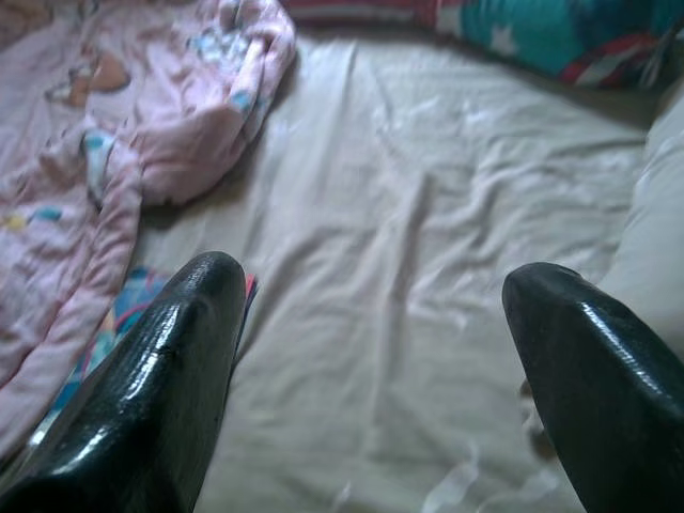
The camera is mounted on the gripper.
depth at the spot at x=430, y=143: 0.663 metres.
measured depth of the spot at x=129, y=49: 0.969 metres.
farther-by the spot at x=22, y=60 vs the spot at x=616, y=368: 0.837 metres.
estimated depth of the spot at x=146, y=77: 0.867 metres.
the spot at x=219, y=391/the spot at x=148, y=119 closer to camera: The spot at x=219, y=391.
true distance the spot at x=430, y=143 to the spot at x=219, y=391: 0.632 metres.
